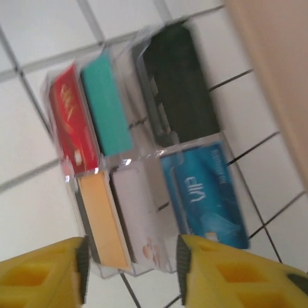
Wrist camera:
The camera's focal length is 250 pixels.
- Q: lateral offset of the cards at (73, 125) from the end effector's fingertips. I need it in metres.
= left: 0.052
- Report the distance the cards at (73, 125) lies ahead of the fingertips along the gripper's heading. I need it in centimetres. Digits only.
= 15.0
